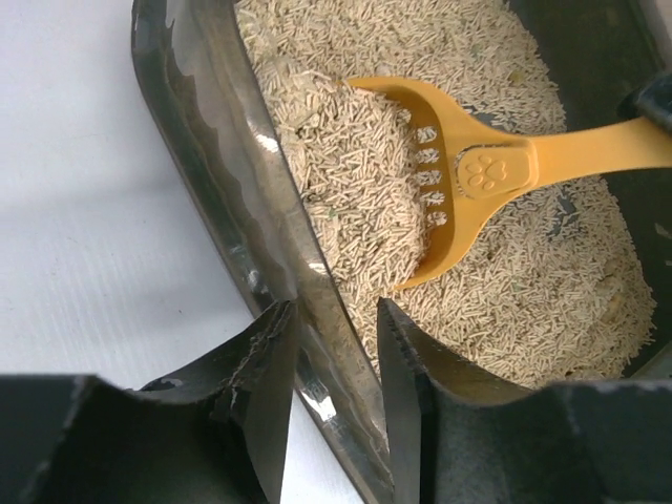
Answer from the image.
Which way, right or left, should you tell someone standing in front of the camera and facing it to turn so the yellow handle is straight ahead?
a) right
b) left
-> b
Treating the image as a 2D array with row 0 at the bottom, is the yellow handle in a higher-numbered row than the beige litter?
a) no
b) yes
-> b
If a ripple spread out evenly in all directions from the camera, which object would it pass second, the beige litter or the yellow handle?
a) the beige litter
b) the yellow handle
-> a
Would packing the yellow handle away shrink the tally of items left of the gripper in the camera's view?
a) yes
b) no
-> b
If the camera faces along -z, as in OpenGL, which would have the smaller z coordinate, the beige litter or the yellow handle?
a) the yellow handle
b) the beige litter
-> b
